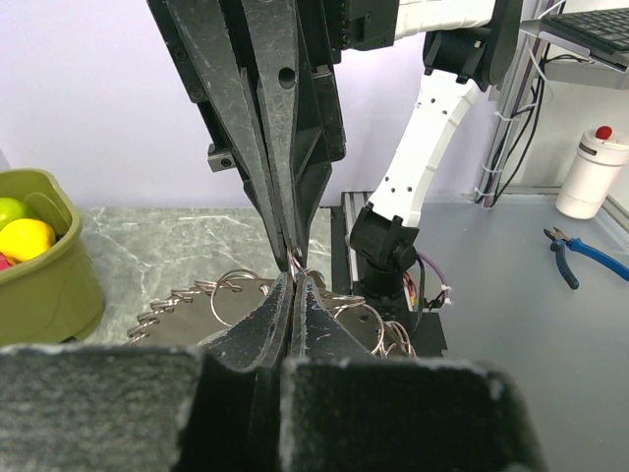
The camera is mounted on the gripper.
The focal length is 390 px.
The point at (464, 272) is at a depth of 64.7cm.
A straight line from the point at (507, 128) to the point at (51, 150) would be 91.1cm long.
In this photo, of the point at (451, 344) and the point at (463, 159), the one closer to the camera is the point at (451, 344).
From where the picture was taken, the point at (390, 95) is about 71.6cm away.
